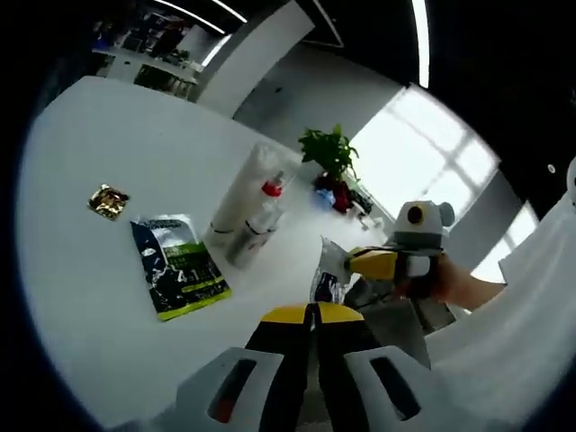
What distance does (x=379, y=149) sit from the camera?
2255mm

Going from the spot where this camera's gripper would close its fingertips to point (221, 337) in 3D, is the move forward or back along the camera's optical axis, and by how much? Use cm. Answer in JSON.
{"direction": "forward", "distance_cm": 6.1}

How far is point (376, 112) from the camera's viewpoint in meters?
2.206

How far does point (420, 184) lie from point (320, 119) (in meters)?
1.660

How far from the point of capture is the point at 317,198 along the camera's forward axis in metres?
0.982

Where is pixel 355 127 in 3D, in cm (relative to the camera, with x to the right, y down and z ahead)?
(65.7, -129.9, 233.9)

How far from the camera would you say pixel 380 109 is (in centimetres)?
218.1

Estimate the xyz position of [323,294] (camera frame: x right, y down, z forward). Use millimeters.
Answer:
(12, 51, 128)

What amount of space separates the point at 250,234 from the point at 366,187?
2.311 m

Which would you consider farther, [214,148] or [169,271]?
[214,148]

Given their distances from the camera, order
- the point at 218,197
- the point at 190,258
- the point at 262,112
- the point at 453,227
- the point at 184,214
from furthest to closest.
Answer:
the point at 262,112, the point at 453,227, the point at 218,197, the point at 184,214, the point at 190,258

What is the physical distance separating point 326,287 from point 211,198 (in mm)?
340

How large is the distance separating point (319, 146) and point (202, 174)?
0.765m

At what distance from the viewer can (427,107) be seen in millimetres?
1905

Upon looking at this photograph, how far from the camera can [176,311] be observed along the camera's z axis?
166mm

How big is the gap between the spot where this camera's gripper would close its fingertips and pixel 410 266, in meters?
0.115

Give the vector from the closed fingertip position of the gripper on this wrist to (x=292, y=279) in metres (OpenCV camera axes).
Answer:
(-0.026, 0.065, 0.248)

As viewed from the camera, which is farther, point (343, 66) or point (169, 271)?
point (343, 66)

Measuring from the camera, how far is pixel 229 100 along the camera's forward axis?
7.229ft

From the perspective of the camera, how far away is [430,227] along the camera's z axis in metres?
0.210

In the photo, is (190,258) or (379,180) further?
(379,180)

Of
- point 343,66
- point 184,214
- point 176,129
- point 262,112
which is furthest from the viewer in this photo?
point 262,112

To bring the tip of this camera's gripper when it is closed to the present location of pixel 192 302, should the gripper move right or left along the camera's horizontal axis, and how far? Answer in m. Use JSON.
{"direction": "left", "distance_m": 0.140}

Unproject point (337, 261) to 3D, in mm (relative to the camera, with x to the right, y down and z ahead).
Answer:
(25, 32, 154)

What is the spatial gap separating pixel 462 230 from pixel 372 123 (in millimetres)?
1835

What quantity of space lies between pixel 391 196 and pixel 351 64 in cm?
223.6

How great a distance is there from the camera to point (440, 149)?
189.7 centimetres
